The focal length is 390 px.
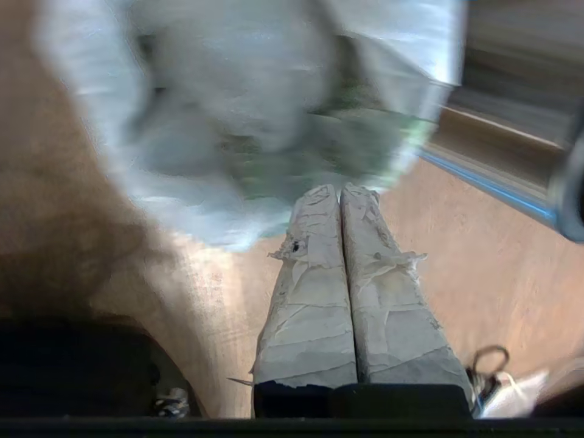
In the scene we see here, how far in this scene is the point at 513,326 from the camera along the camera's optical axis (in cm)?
103.6

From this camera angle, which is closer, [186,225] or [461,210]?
[186,225]

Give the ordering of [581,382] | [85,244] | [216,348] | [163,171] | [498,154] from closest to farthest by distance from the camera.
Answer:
[163,171], [498,154], [85,244], [216,348], [581,382]

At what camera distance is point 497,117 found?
383 mm

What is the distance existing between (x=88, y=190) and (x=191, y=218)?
347 millimetres

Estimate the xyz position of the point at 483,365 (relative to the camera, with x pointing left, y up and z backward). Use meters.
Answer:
(-0.539, -0.412, -1.082)

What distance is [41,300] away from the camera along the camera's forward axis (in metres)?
0.548

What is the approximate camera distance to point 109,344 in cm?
52.0

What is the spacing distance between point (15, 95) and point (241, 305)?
0.429 m

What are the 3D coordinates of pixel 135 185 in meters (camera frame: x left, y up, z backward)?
(0.080, 0.017, -0.204)

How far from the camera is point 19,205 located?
48.0cm

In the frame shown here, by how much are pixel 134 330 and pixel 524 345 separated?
1058 mm

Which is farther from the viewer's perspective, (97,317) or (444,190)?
(444,190)

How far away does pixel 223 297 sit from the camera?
0.656 m

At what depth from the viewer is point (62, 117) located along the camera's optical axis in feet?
1.482

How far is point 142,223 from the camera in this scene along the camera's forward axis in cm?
54.5

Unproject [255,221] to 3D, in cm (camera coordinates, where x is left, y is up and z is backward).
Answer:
(2.1, -0.1, -23.3)

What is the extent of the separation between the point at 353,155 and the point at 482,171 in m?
0.232

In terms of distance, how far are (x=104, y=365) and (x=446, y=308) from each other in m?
0.719

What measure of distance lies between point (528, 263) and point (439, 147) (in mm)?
628

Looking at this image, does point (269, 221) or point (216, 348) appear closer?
point (269, 221)

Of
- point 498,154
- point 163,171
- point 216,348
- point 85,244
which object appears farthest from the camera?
point 216,348

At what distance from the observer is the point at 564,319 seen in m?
1.122
